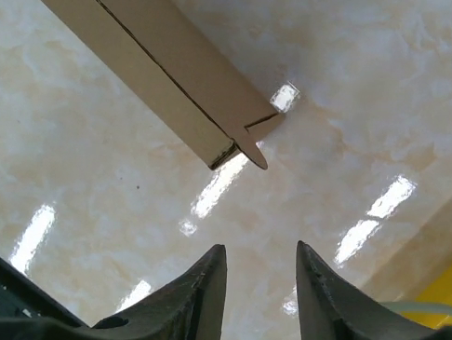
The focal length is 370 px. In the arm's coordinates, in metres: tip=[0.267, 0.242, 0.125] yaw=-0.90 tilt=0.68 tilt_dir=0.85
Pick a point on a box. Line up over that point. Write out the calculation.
Box: pixel (120, 15)
Going straight down, the gripper lands at: (286, 199)
Error right in the image ≈ -0.065 m
Error up in the image ≈ 0.097 m
Image right, in the arm's axes = (cos(yaw), sin(yaw)) = (cos(-0.90), sin(-0.90)) = (0.622, -0.783)
Image up, in the arm's axes = (-sin(yaw), cos(yaw)) = (0.783, 0.622)
Move = error right × image right + error up × image up = -0.065 × (0.622, -0.783) + 0.097 × (0.783, 0.622) = (0.036, 0.111) m
Target = tip + move = (0.267, 0.242) + (0.036, 0.111) = (0.303, 0.353) m
Length of the move = √(0.036² + 0.111²) = 0.117 m
Lined up to begin with (within 0.02 m)? 0.117 ≥ 0.02, so no
